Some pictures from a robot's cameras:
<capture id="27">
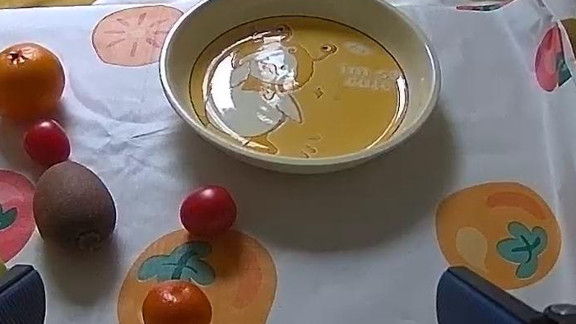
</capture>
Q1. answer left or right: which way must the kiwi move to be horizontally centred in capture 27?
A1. Right.

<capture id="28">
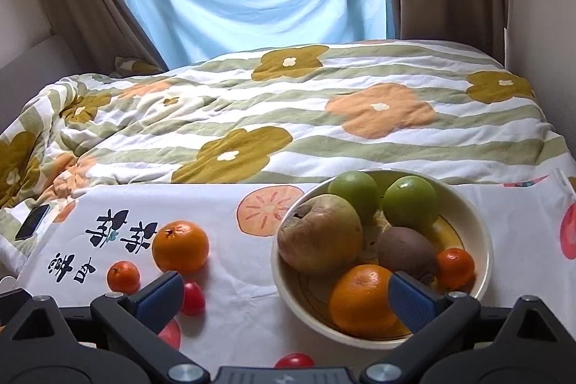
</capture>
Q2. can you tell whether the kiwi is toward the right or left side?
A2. Right.

